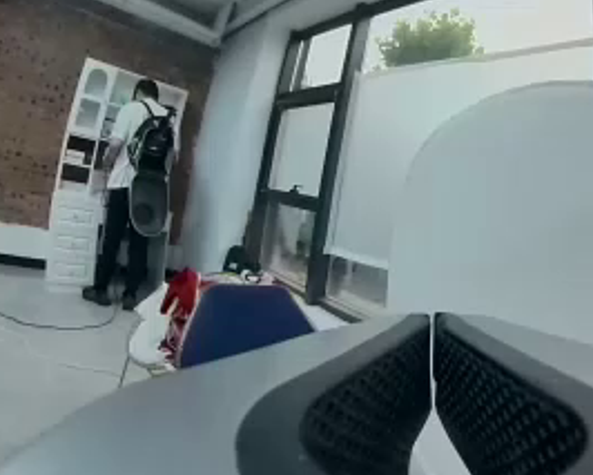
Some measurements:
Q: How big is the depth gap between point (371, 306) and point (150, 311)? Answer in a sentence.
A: From the viewpoint, point (371, 306) is farther than point (150, 311) by approximately 0.55 m.
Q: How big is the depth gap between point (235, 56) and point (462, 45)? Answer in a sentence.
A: From the viewpoint, point (235, 56) is farther than point (462, 45) by approximately 1.78 m.
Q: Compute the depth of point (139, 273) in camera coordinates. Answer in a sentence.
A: The z-distance from the camera to point (139, 273) is 3.51 m.
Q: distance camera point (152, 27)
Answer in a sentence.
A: Seen from the camera, point (152, 27) lies at a depth of 3.36 m.
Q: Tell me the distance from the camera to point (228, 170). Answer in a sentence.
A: Point (228, 170) lies at roughly 3.14 m from the camera.
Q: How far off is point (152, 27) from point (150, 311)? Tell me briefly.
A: Straight-line distance, point (150, 311) to point (152, 27): 3.15 m.
